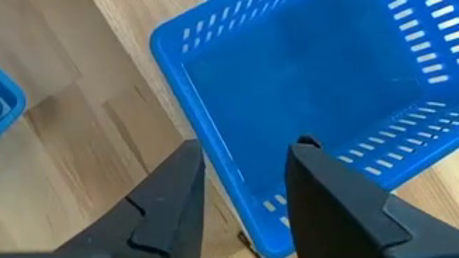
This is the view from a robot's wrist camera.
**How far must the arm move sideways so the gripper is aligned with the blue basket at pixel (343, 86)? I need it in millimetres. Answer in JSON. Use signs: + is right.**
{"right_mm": 73}

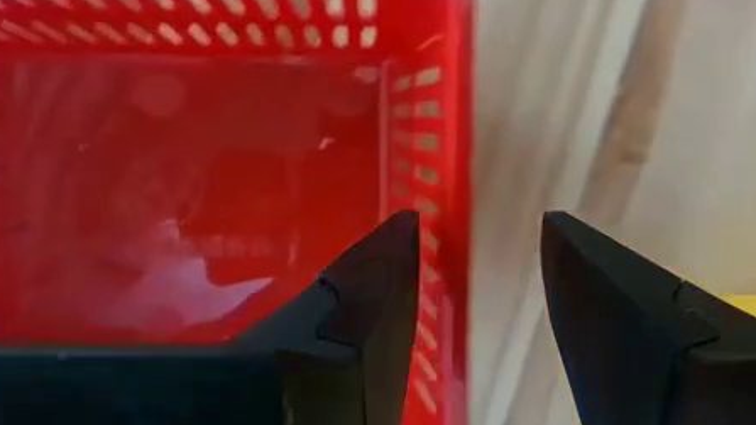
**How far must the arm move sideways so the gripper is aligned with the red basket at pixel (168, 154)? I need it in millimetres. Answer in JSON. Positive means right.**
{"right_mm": -84}

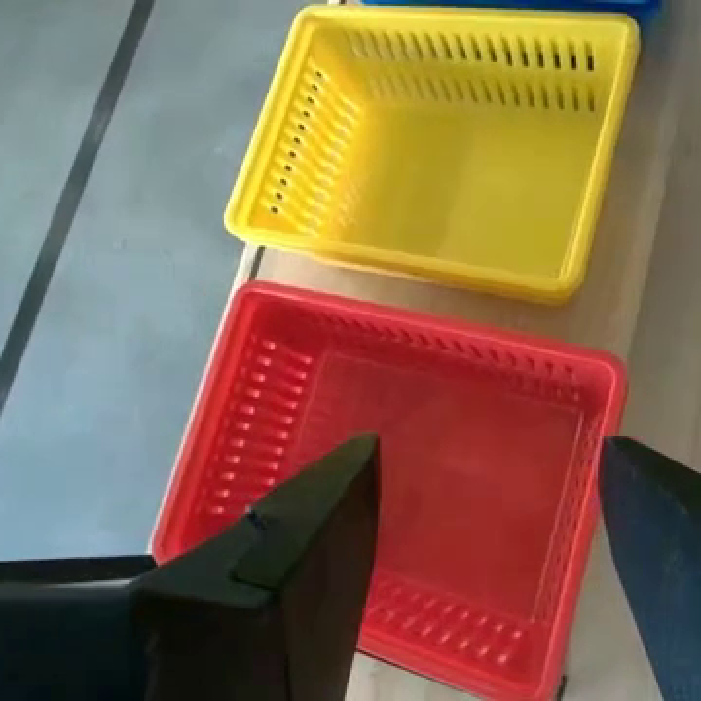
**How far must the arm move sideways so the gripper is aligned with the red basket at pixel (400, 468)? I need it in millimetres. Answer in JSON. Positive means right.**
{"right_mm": -33}

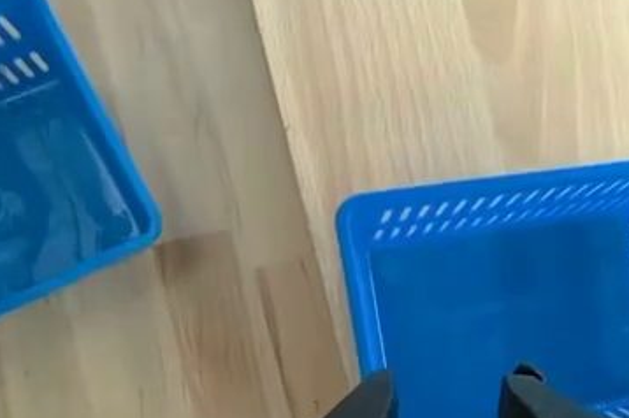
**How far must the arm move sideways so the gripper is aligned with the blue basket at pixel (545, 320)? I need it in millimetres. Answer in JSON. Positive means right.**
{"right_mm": 60}

